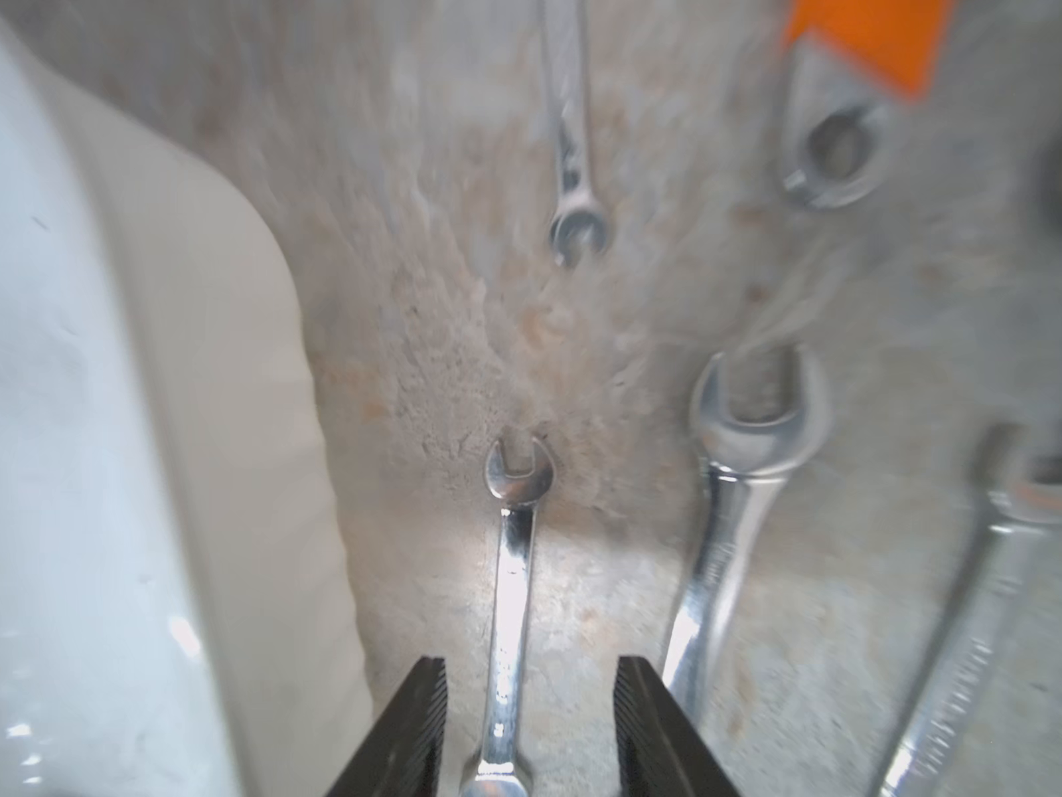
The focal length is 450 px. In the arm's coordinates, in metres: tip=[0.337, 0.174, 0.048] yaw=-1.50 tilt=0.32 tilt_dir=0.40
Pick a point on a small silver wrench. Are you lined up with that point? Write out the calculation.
Small silver wrench: pixel (509, 553)
Spot straight below the gripper: (552, 574)
Gap right in the picture ≈ -0.013 m
Gap up in the picture ≈ 0.006 m
Picture right, in the arm's axes = (cos(yaw), sin(yaw)) = (cos(-1.50), sin(-1.50)) = (0.071, -0.997)
Picture up, in the arm's axes = (-sin(yaw), cos(yaw)) = (0.997, 0.071)
Move = gap right * picture right + gap up * picture up = -0.013 * (0.071, -0.997) + 0.006 * (0.997, 0.071) = (0.005, 0.013) m
New position = tip + move = (0.337, 0.174) + (0.005, 0.013) = (0.342, 0.187) m
Distance to move = sqrt(0.005^2 + 0.013^2) = 0.014 m
Lined up (within 0.02 m)? 0.014 < 0.02, so yes
